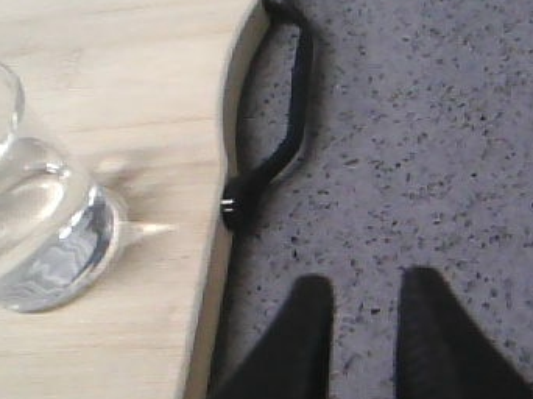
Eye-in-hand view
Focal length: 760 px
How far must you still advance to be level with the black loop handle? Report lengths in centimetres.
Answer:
11.9 cm
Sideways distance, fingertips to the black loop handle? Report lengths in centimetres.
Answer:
left: 3.9 cm
